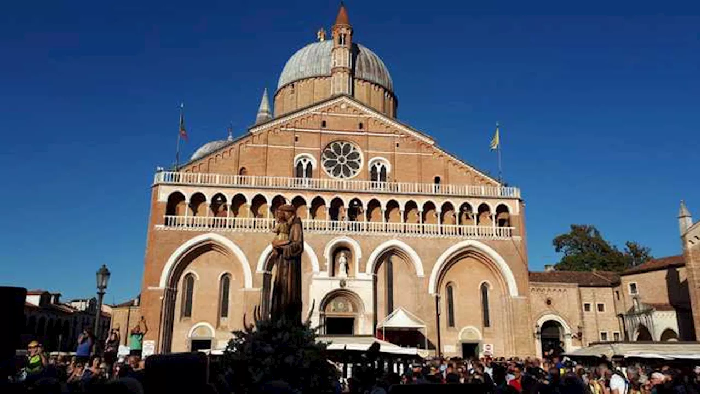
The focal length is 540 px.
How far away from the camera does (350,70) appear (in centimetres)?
3803

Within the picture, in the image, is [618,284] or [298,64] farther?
[298,64]

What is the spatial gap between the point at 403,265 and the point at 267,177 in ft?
30.6

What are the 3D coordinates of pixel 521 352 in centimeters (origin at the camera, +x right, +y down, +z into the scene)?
(939, 852, 2983)

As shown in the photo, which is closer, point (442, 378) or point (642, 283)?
point (442, 378)

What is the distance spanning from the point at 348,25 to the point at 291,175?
1293 centimetres

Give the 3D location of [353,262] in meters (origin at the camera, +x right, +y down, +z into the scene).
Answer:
(0.17, 3.65, 30.30)

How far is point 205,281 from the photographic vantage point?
2973 centimetres

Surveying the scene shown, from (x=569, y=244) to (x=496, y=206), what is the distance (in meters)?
26.1

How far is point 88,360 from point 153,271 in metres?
16.7

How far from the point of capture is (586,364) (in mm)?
24984

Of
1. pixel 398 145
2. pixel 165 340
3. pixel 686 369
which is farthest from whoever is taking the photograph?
pixel 398 145

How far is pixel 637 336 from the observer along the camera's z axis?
32719mm

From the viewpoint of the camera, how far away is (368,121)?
111 feet

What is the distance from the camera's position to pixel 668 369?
38.0 feet

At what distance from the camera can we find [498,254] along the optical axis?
31312 mm

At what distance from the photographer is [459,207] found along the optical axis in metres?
32.1

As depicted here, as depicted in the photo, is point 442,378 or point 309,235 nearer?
point 442,378

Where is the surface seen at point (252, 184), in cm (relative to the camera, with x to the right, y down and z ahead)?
(-560, -73, 3095)

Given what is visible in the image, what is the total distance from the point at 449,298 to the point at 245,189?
13.2 metres

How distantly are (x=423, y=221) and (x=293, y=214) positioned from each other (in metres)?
21.9

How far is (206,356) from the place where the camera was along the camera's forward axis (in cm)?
314

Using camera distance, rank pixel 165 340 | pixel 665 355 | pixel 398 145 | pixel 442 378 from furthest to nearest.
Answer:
pixel 398 145
pixel 165 340
pixel 665 355
pixel 442 378
